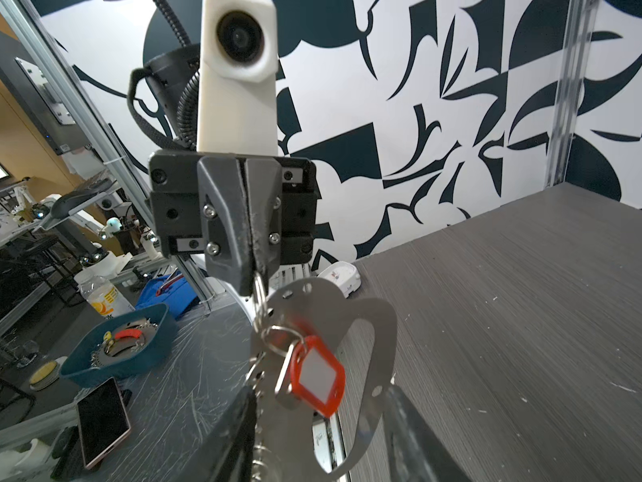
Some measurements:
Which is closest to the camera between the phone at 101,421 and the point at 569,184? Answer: The phone at 101,421
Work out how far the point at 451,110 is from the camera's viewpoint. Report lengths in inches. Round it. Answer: 26 inches
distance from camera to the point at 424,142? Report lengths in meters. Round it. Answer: 0.68 meters
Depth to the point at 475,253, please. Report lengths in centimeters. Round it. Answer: 61 centimeters
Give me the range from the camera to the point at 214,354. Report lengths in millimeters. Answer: 602 millimeters
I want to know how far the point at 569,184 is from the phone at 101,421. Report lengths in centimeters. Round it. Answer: 117 centimeters
